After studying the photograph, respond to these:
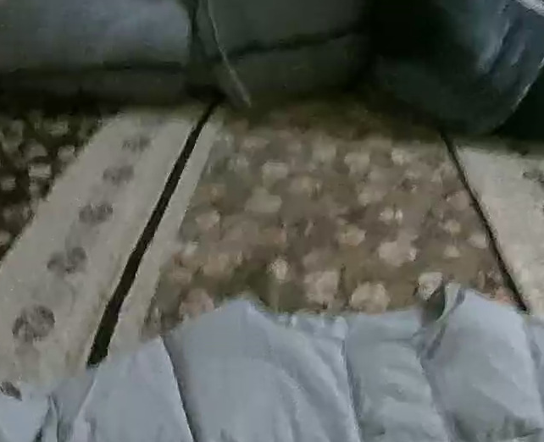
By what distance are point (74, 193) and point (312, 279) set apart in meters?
0.38

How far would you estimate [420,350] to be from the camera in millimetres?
396

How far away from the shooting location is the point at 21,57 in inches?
38.00

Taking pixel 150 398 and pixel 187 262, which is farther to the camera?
pixel 187 262

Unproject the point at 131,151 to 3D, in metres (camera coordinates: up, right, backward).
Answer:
(0.114, -0.220, -0.812)

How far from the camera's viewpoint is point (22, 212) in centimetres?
67.2

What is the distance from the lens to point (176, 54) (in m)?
0.95

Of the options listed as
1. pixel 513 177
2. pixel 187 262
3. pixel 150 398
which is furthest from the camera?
pixel 513 177

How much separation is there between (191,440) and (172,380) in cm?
6.1

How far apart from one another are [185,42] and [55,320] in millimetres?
638

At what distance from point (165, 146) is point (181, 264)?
32.2cm

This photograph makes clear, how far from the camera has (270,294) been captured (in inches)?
20.37

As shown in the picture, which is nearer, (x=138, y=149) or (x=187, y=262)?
(x=187, y=262)

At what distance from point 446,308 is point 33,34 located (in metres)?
0.93

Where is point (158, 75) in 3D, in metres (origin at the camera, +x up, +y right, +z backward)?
(0.283, -0.208, -0.962)

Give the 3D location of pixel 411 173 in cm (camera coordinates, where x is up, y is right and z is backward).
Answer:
(7.3, 20.1, -74.1)

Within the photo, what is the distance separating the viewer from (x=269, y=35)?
93.6 centimetres

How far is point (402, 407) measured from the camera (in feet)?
1.14

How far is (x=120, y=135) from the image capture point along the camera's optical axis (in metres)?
0.87

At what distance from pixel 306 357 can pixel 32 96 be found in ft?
3.09

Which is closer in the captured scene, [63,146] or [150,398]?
[150,398]

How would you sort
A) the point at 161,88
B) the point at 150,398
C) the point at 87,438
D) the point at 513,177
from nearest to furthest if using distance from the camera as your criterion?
the point at 87,438 → the point at 150,398 → the point at 513,177 → the point at 161,88

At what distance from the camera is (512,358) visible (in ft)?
1.25
